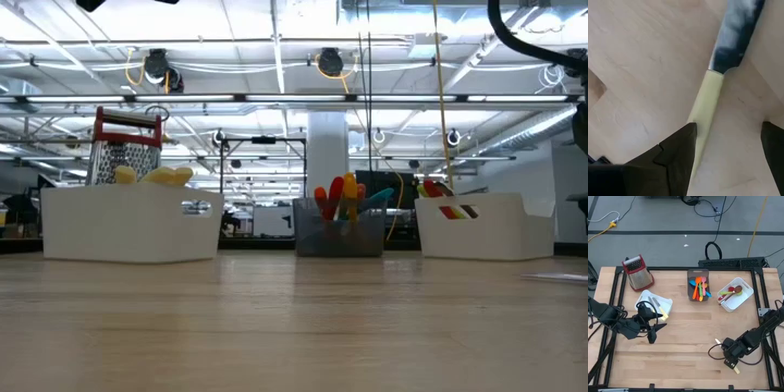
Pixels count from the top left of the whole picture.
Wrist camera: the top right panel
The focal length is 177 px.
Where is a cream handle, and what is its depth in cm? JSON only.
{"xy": [703, 109], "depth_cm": 10.0}
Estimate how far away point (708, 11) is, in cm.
8.0
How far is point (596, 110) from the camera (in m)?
0.130
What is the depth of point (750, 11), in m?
0.074
